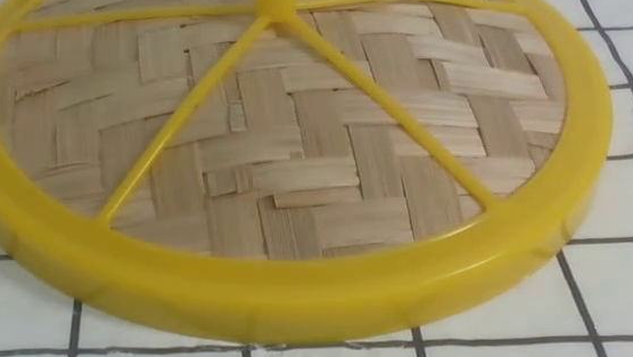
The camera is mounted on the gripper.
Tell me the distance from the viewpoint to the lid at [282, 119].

12.3 inches, roughly.

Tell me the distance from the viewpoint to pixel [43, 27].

14.4 inches, roughly.

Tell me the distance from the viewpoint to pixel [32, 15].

14.8 inches, roughly.

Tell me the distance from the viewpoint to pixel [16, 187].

11.9 inches, roughly.

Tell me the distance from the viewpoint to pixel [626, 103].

15.0 inches, roughly.

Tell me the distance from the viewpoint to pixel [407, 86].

13.0 inches, roughly.

